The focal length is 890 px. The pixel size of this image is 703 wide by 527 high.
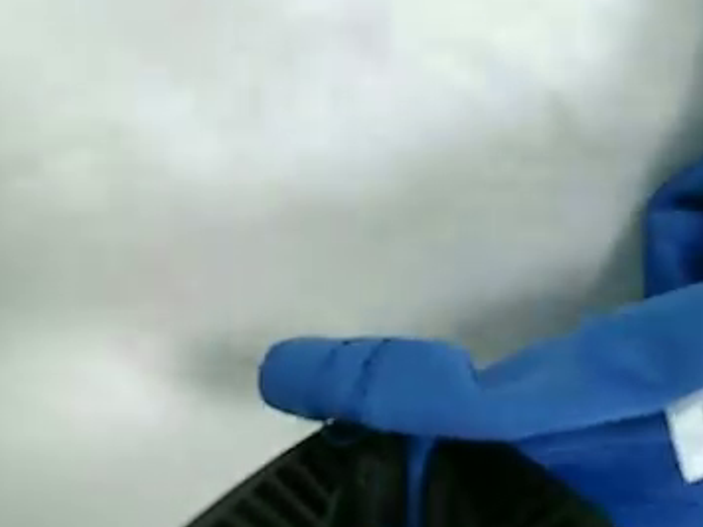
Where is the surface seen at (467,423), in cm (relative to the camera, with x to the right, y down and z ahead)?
(1.6, 2.2, 12.0)

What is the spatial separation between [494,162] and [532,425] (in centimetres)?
4.2

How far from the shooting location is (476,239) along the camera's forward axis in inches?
5.68

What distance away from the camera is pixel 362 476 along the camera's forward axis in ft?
0.386

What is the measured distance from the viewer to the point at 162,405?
0.155 m

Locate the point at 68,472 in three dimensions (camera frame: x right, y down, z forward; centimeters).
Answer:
(-4.9, 3.7, 16.1)

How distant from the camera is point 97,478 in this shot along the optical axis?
0.534 ft

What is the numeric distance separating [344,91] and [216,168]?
0.022 m

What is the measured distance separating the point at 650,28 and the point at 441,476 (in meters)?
0.071

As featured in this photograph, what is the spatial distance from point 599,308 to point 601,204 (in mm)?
22

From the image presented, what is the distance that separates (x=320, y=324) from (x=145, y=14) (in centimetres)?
5.6

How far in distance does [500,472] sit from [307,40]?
0.064 metres

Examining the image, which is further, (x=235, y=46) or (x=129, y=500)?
(x=129, y=500)

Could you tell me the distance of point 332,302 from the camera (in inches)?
5.82

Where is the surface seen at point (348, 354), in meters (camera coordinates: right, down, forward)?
(0.000, 0.013, 0.125)

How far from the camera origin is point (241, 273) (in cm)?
14.3

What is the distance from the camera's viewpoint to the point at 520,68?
12.9cm

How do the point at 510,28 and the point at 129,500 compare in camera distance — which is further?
the point at 129,500

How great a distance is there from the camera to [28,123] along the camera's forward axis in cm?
12.7

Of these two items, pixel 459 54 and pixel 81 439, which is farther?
pixel 81 439

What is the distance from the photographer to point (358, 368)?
0.403 ft
